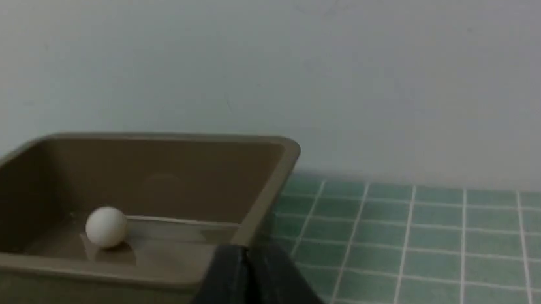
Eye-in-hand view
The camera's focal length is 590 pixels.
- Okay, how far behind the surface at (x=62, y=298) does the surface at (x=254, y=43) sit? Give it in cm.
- 17.0 centimetres.
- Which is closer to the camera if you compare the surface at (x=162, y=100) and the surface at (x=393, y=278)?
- The surface at (x=393, y=278).
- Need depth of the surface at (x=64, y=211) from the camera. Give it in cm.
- 61.1 centimetres.
